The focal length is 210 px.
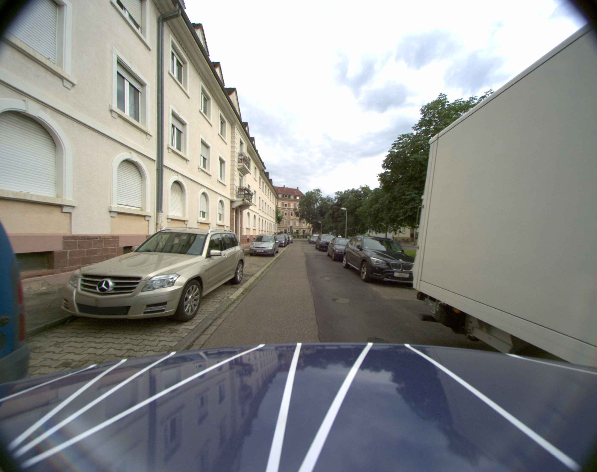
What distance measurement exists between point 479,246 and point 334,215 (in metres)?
35.2

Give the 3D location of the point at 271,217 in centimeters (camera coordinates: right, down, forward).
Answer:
(-556, -410, 4119)

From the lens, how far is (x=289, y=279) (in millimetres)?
7602

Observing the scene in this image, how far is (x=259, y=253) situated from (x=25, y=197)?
9.85 metres

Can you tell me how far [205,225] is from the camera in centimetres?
1238

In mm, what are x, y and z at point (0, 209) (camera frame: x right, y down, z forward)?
(-5714, -557, 4006)

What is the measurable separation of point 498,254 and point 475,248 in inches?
9.3

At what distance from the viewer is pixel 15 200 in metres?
4.12

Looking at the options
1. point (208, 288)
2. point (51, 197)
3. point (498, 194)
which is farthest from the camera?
point (51, 197)

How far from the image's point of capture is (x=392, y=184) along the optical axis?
40.5 ft

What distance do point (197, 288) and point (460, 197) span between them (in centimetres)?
426

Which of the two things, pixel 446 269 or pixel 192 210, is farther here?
pixel 192 210

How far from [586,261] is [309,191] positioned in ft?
182

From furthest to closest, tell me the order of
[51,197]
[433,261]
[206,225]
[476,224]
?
[206,225], [51,197], [433,261], [476,224]

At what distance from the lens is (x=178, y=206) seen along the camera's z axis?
392 inches

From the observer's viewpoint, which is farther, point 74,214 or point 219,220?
point 219,220

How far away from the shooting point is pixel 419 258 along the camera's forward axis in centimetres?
301

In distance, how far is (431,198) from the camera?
2901 mm

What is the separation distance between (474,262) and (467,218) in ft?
1.54

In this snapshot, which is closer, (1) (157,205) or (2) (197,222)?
(1) (157,205)

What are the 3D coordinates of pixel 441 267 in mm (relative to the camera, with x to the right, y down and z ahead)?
(1708, 350, 2529)

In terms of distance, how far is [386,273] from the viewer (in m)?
6.09

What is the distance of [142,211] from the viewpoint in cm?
757
